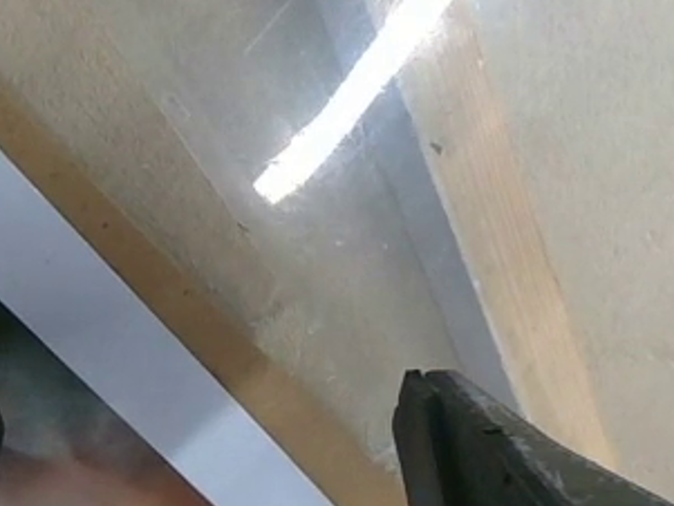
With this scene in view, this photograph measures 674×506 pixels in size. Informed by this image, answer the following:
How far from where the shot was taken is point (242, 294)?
0.558 feet

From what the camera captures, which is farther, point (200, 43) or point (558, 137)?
point (558, 137)

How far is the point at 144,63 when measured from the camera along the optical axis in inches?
5.90

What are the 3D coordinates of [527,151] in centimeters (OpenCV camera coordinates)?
(3.5, -1.9, 18.4)

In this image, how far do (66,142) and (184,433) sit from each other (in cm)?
5.6

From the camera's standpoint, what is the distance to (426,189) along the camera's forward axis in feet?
0.580

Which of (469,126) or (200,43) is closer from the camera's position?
(200,43)

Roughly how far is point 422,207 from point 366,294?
19mm

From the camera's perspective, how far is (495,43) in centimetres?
17.4

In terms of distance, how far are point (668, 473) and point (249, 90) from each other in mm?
138

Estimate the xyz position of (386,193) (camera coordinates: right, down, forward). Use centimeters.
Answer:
(0.8, -1.1, 17.5)

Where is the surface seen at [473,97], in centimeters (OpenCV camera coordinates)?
(2.4, -2.8, 17.3)

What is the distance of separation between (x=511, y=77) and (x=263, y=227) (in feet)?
0.175

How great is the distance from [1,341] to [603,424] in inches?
5.11

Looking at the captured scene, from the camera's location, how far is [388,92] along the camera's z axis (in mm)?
168

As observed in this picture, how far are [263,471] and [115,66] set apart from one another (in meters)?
0.079

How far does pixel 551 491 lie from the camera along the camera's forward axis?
0.098 meters

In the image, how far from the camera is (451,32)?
168 millimetres

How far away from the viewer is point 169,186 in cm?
15.8

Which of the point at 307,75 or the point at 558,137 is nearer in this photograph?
the point at 307,75

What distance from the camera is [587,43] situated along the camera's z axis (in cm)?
18.3
